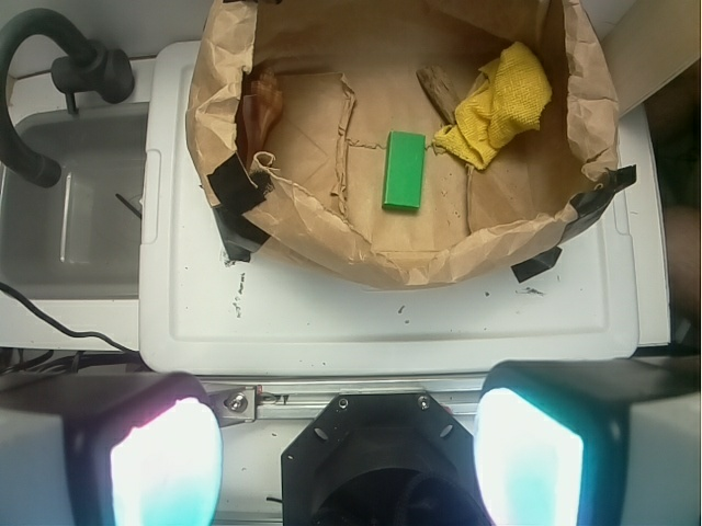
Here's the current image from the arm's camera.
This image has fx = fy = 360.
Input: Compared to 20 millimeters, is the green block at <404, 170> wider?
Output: yes
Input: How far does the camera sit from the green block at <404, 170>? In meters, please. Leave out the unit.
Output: 0.283
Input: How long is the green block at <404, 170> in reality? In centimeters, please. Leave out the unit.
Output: 6.2
